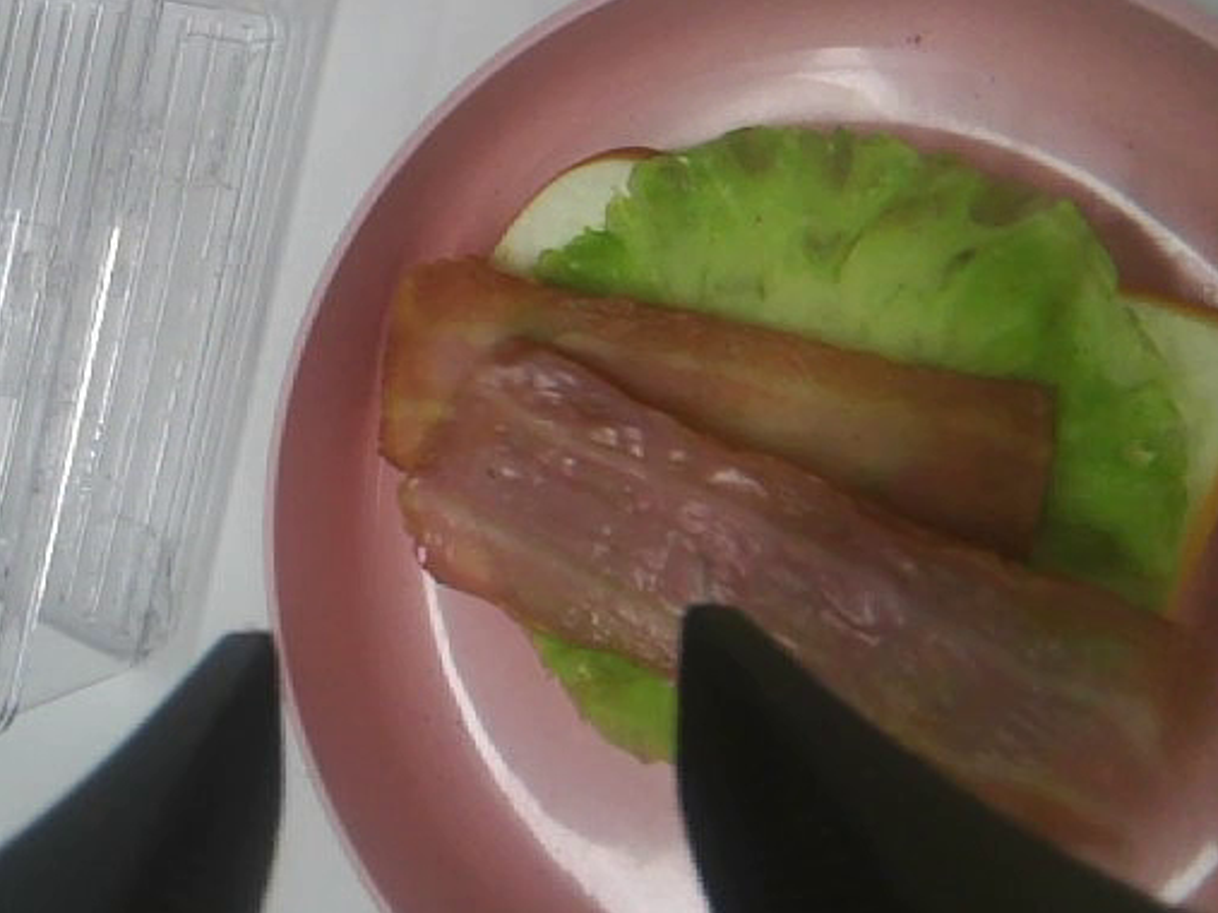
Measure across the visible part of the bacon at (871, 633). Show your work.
Real size ≈ 13.0 cm
Edges: (429, 441), (1171, 763)
Size in pixels = √((1171 − 429)² + (763 − 441)²) = 809 px
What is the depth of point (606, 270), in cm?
21.9
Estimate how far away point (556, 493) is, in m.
0.218
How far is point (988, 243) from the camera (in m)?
0.185
